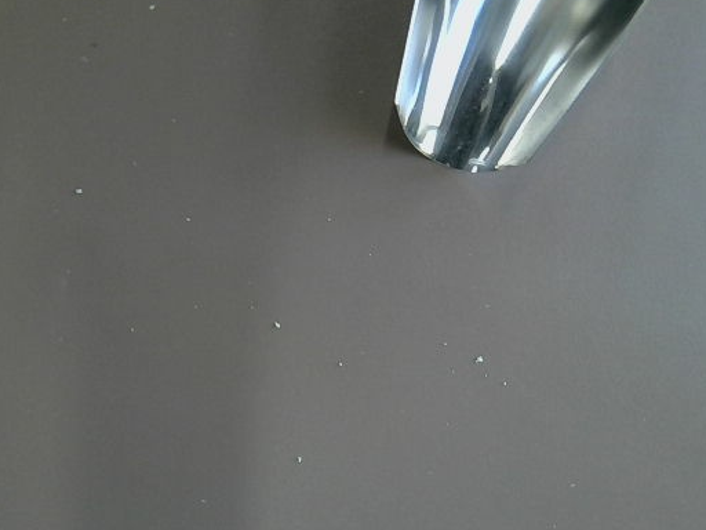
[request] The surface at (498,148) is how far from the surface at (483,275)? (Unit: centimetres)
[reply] Approximately 6.3cm.
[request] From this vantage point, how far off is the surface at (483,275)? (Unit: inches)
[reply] Approximately 12.7in.
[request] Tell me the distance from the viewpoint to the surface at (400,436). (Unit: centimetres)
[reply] Approximately 32.3cm.
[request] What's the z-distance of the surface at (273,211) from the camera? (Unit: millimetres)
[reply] Approximately 317mm.
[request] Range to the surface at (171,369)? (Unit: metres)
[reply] Approximately 0.318m.
